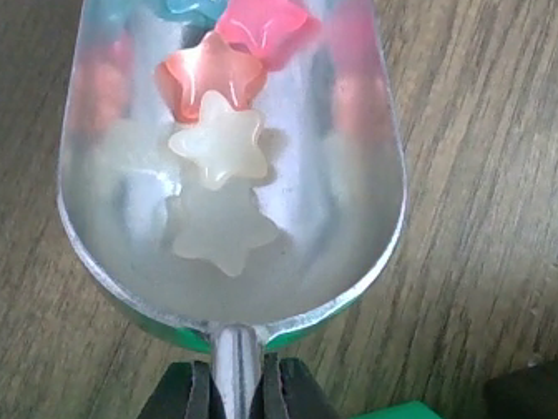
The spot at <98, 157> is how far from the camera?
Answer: About 4.3 inches
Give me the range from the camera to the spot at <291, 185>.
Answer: About 4.5 inches
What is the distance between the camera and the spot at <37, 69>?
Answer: About 8.5 inches
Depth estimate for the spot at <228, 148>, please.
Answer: About 4.6 inches
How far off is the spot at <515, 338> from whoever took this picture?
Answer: About 8.9 inches
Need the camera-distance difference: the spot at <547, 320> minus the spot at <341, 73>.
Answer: About 4.1 inches
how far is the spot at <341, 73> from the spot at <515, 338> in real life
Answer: About 5.6 inches
